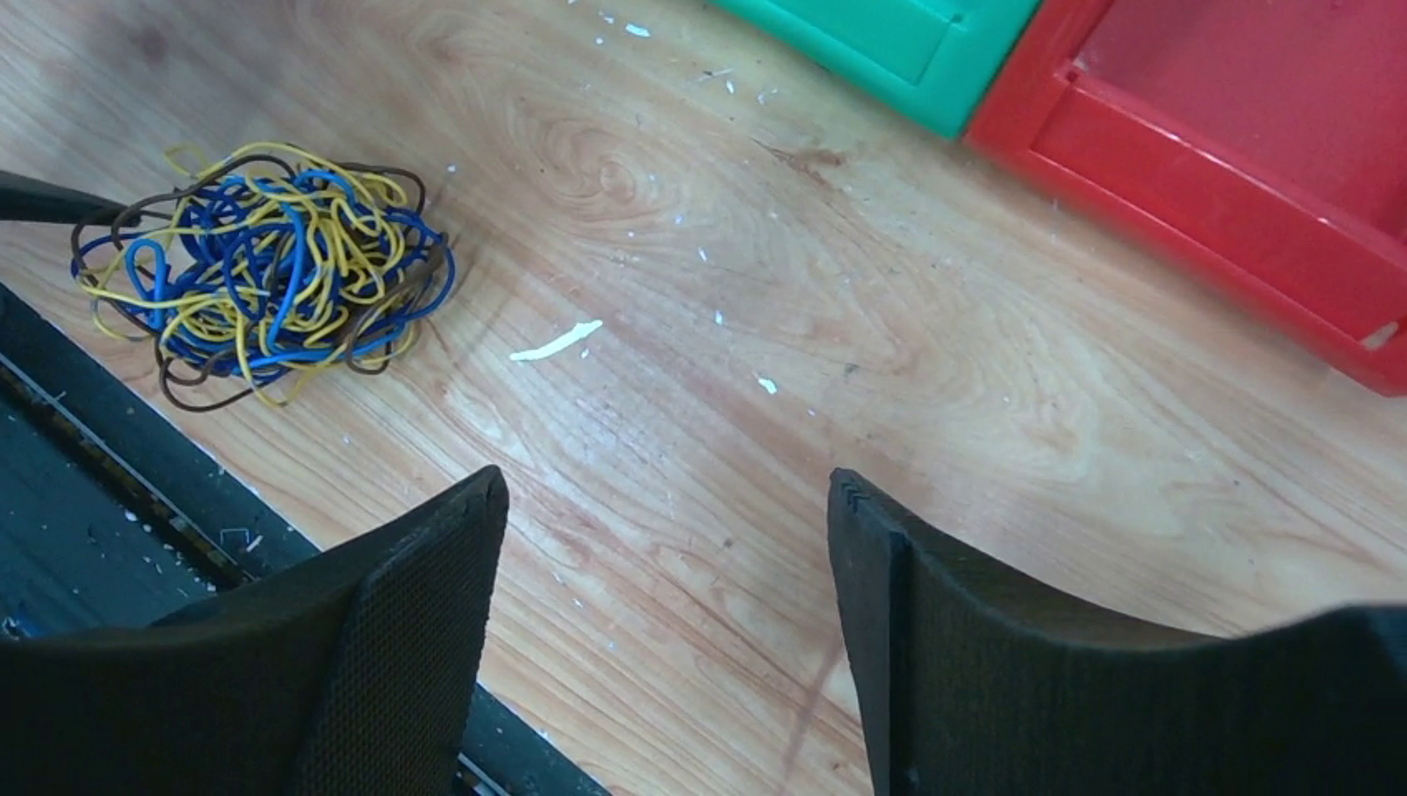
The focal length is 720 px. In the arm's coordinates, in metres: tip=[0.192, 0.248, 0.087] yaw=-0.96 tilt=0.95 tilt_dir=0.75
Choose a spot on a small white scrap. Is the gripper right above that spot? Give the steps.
Small white scrap: at (588, 327)
Spot straight below the gripper: (726, 473)
Gap right in the picture ≈ -0.046 m
Gap up in the picture ≈ 0.047 m
Picture right, in the arm's axes = (cos(yaw), sin(yaw)) = (cos(-0.96), sin(-0.96)) = (0.574, -0.819)
Picture up, in the arm's axes = (-sin(yaw), cos(yaw)) = (0.819, 0.574)
Move = gap right × picture right + gap up × picture up = -0.046 × (0.574, -0.819) + 0.047 × (0.819, 0.574) = (0.012, 0.065) m
New position = tip + move = (0.192, 0.248) + (0.012, 0.065) = (0.204, 0.313) m
Distance to move = √(0.012² + 0.065²) = 0.066 m
Lined up (within 0.02 m)? 0.066 ≥ 0.02, so no
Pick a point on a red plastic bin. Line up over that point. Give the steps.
Red plastic bin: at (1170, 158)
Spot straight below the gripper: (726, 473)
Gap right in the picture ≈ 0.110 m
Gap up in the picture ≈ 0.074 m
Picture right, in the arm's axes = (cos(yaw), sin(yaw)) = (cos(-0.96), sin(-0.96)) = (0.574, -0.819)
Picture up, in the arm's axes = (-sin(yaw), cos(yaw)) = (0.819, 0.574)
Move = gap right × picture right + gap up × picture up = 0.110 × (0.574, -0.819) + 0.074 × (0.819, 0.574) = (0.124, -0.048) m
New position = tip + move = (0.192, 0.248) + (0.124, -0.048) = (0.316, 0.200) m
Distance to move = √(0.124² + (-0.048)²) = 0.133 m
Lined up before the move (within 0.02 m)? 0.133 ≥ 0.02, so no
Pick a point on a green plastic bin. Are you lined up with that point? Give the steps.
Green plastic bin: at (916, 48)
Spot straight below the gripper: (726, 473)
Gap right in the picture ≈ 0.055 m
Gap up in the picture ≈ 0.108 m
Picture right, in the arm's axes = (cos(yaw), sin(yaw)) = (cos(-0.96), sin(-0.96)) = (0.574, -0.819)
Picture up, in the arm's axes = (-sin(yaw), cos(yaw)) = (0.819, 0.574)
Move = gap right × picture right + gap up × picture up = 0.055 × (0.574, -0.819) + 0.108 × (0.819, 0.574) = (0.120, 0.017) m
New position = tip + move = (0.192, 0.248) + (0.120, 0.017) = (0.312, 0.265) m
Distance to move = √(0.120² + 0.017²) = 0.121 m
Lined up (within 0.02 m)? 0.121 ≥ 0.02, so no
